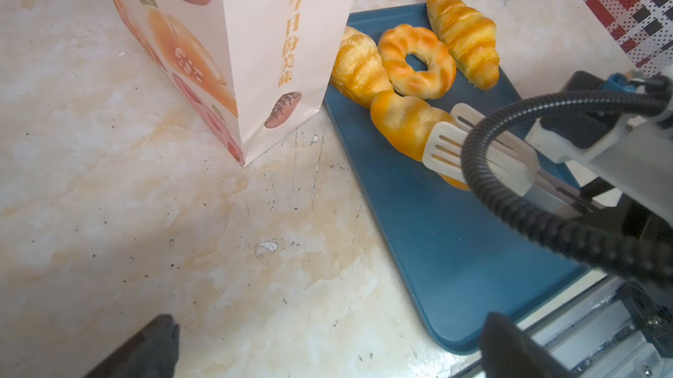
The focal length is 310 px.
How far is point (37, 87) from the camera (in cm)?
29.8
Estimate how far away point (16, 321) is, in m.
0.227
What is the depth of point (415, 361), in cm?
27.7
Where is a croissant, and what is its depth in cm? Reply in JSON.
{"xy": [462, 28], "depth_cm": 40.6}
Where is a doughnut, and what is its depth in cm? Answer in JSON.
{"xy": [403, 40], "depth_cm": 39.4}
